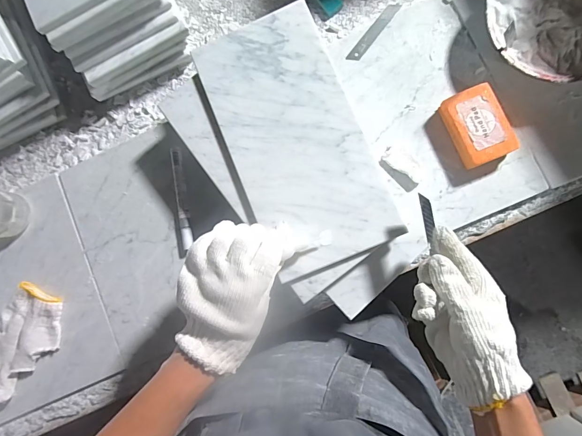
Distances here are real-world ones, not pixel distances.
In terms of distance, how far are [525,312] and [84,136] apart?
133.2 cm

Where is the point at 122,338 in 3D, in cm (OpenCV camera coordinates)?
(-23.3, 16.8, 48.8)

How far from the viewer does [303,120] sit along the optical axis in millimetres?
406

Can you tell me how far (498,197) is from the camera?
44.4cm

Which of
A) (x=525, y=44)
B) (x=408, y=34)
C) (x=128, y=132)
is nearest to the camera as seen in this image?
(x=525, y=44)

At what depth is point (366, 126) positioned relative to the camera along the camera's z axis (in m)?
0.475

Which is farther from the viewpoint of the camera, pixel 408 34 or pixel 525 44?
pixel 408 34

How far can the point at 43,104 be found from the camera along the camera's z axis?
19.31 inches

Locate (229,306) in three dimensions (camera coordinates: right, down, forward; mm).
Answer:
(-55, 79, 312)

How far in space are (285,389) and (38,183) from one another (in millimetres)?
478

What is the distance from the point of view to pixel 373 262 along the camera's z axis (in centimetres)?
40.9

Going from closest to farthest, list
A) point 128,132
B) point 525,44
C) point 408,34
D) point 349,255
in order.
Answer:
point 349,255 < point 525,44 < point 408,34 < point 128,132

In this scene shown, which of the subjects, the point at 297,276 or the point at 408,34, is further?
the point at 408,34

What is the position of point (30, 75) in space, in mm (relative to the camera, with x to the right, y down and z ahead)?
(-352, -193, 474)

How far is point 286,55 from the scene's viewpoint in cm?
41.5

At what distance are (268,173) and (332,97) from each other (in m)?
0.115

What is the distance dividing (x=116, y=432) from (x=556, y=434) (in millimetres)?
1253

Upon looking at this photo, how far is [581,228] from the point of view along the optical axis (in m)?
1.165

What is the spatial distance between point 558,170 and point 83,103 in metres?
0.689

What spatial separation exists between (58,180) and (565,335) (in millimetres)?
1476

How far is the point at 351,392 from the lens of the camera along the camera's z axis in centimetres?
32.9

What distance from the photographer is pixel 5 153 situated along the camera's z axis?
1.822 feet

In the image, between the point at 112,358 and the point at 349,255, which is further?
the point at 112,358
